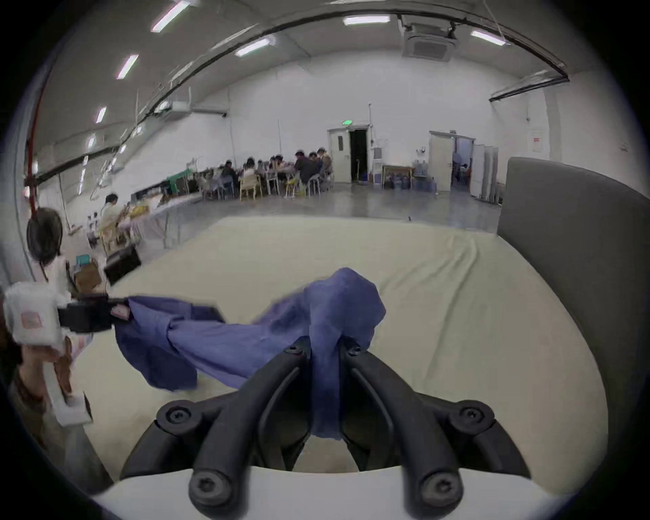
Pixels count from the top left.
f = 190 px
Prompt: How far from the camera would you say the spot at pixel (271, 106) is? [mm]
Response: 5876 mm

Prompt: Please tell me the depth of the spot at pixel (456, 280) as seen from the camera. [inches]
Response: 21.1 in

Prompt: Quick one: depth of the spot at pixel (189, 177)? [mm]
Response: 6347 mm

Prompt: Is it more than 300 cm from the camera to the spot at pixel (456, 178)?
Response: Yep

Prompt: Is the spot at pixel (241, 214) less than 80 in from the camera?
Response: Nope

